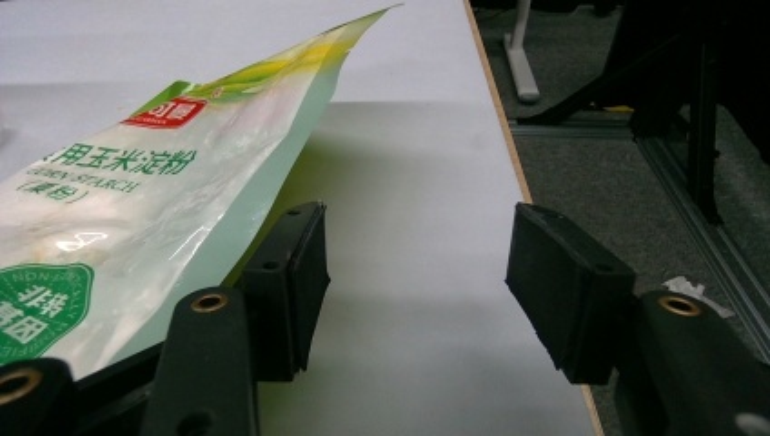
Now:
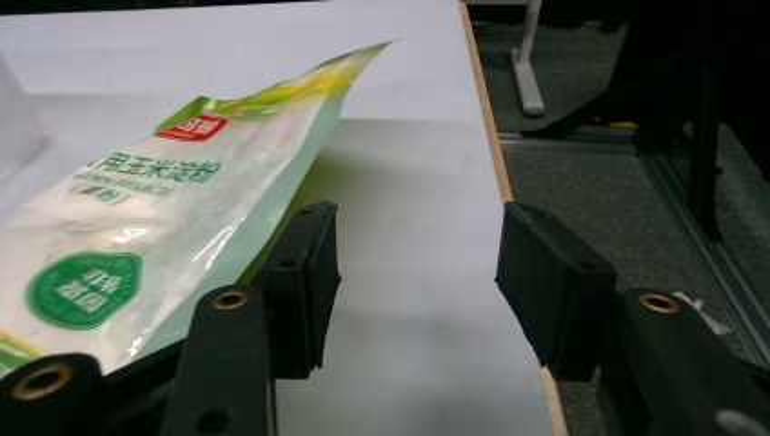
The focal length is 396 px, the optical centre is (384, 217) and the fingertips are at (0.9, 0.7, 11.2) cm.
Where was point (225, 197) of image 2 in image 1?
[200, 191]
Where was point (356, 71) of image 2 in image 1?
[353, 39]
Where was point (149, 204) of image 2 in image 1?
[111, 202]
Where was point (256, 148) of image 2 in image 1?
[238, 132]
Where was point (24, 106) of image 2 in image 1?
out of view
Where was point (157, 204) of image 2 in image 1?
[119, 202]
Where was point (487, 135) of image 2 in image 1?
[497, 117]
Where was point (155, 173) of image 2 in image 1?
[120, 166]
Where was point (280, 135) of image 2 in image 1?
[265, 116]
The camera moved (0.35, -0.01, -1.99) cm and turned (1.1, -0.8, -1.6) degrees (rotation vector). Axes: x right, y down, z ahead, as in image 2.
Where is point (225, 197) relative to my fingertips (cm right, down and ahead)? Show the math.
Same point in image 1: (200, 191)
Lens distortion: small
Corrected for the turn = (200, 191) rotated by (-1.1, 0.8, 1.6) degrees = (208, 194)
Disparity in x = 208 - 225 = -17 px
Pixels from centre = 208 - 384 = -176 px
Depth = (focal length × move right - pixels from centre × move ahead) / disparity = (396 × 0.35 - (-176) × (-1.99)) / (-17) = (138.6 - 350.24) / (-17) = -211.64 / (-17) = 12.4 cm
Right of the camera = (x - centre x) × depth / focal length = (225 - 384) × 12.4 / 396 = -5.0 cm
Down from the camera = (y - centre y) × depth / focal length = (197 - 217) × 12.4 / 396 = -0.6 cm
From the fingertips = (right, down, depth) - fingertips = (-5.0, -0.6, 12.4) - (0.9, 0.7, 11.2) = (-5.9, -1.3, 1.2) cm
Between the fingers? no
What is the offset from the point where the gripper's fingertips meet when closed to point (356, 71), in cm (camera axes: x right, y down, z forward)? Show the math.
Same point in image 1: (353, 39)
Lens distortion: small
Corrected for the turn = (353, 39) rotated by (-1.1, 0.8, 1.6) degrees = (364, 48)
Disparity in y = 48 - 71 = -23 px
Pixels from centre = 48 - 217 = -169 px
Depth = (focal length × move down - pixels from centre × move ahead) / disparity = (396 × (-0.01) - (-169) × (-1.99)) / (-23) = (-3.96 - 336.31) / (-23) = -340.27 / (-23) = 14.8 cm
Right of the camera = (x - centre x) × depth / focal length = (356 - 384) × 14.8 / 396 = -1.0 cm
Down from the camera = (y - centre y) × depth / focal length = (71 - 217) × 14.8 / 396 = -5.5 cm
From the fingertips = (right, down, depth) - fingertips = (-1.0, -5.5, 14.8) - (0.9, 0.7, 11.2) = (-1.9, -6.2, 3.6) cm
Between the fingers? no
